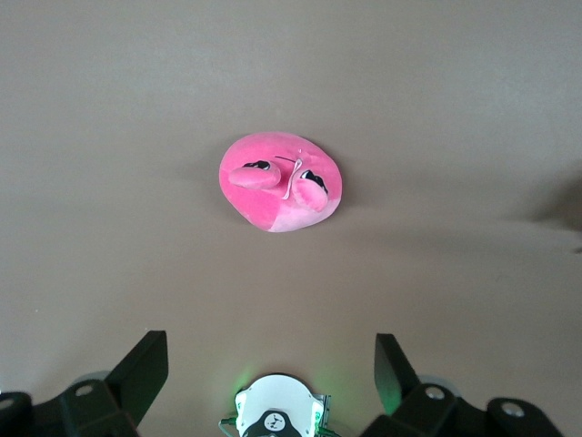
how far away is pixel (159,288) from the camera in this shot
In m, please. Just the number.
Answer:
0.686
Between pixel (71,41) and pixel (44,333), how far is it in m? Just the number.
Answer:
0.585
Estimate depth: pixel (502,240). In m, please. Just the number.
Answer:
0.599
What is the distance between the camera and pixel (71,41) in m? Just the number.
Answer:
0.570
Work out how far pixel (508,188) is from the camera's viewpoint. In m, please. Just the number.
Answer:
0.574
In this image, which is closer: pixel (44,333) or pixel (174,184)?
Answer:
pixel (174,184)
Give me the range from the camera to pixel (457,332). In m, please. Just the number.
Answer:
0.656
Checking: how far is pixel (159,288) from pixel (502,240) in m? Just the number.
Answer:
0.633
